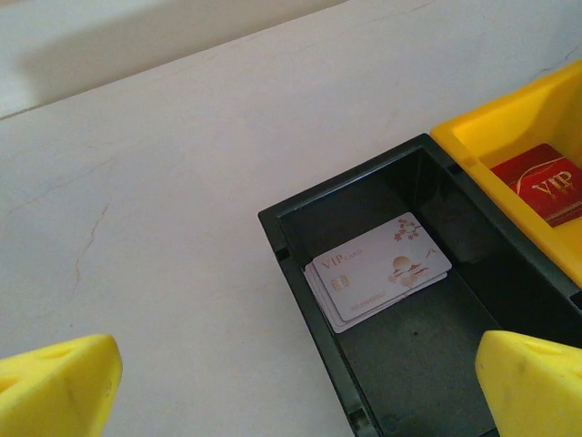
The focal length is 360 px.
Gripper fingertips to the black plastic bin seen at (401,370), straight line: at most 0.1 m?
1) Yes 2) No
2
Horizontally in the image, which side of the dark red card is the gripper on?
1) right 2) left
2
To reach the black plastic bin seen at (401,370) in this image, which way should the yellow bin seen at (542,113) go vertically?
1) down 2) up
1
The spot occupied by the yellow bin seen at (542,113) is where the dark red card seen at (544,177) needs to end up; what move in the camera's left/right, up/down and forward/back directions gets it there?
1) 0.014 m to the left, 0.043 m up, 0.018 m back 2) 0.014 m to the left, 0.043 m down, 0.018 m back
1
